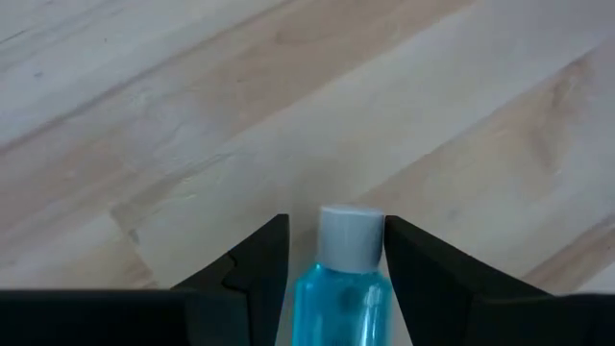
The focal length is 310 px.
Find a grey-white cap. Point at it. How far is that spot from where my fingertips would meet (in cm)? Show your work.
Where the fingertips would meet: at (337, 226), depth ≈ 10.9 cm
Grey-white cap: at (351, 229), depth ≈ 9.6 cm
Ahead = object depth - fingertip depth = 9.6 - 10.9 = -1.3 cm
Right of the fingertips ≈ 0.3 cm
Down from the fingertips ≈ -0.1 cm
Distance = √(ahead² + right² + down²) = √((-1.3)² + 0.3² + (-0.1)²) = 1.3 cm
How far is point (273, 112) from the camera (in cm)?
11.6
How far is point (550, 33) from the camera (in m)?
0.131
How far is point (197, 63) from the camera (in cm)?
11.2
